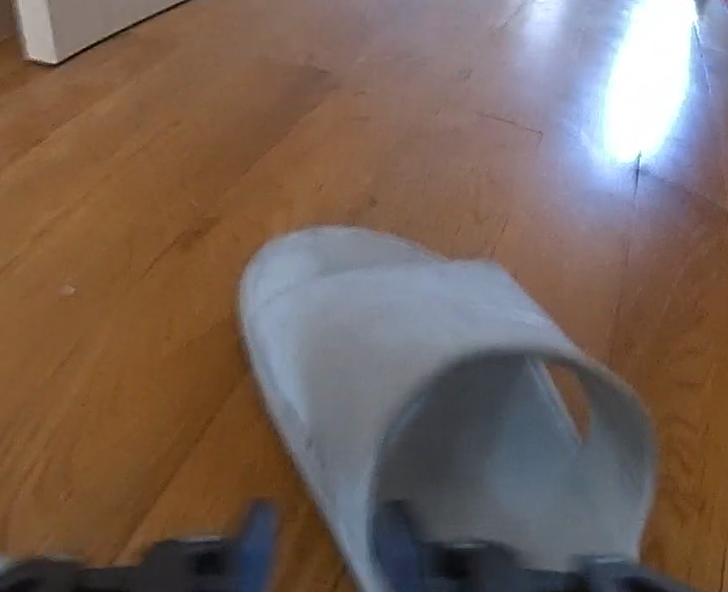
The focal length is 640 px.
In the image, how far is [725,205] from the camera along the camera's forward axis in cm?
37.2

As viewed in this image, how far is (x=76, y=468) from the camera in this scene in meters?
0.205

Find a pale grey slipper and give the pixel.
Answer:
[442,383]

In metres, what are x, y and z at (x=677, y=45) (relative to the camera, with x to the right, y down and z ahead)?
(0.331, -0.274, 0.590)

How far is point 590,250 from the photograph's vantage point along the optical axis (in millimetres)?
316

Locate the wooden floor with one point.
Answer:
(74,212)

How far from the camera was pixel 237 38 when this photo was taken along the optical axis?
1.499 feet

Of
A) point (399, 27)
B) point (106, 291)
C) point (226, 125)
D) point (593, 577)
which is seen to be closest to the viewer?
point (593, 577)

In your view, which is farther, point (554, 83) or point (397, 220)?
point (554, 83)

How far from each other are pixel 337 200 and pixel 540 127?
0.540 ft

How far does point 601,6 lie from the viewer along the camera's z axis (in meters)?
0.639

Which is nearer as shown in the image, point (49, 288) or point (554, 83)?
point (49, 288)

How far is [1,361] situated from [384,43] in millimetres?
359

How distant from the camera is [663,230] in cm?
34.0

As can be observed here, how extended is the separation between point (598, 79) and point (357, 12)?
8.09 inches

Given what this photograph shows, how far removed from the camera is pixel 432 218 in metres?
0.320

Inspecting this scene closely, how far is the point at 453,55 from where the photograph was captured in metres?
0.468

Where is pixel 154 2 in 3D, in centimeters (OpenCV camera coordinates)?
(-16.7, -24.6, 47.2)

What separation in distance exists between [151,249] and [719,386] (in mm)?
269
